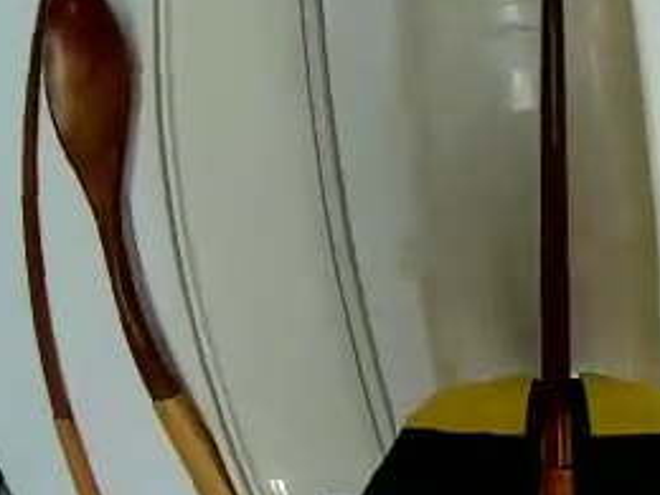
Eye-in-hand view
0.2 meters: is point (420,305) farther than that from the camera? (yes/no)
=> no
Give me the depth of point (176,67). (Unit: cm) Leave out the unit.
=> 15.3
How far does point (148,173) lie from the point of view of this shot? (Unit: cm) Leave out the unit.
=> 16.2
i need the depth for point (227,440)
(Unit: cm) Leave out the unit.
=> 16.8
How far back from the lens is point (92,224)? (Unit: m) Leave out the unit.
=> 0.174
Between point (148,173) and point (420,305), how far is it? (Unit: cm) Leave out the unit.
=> 9.1
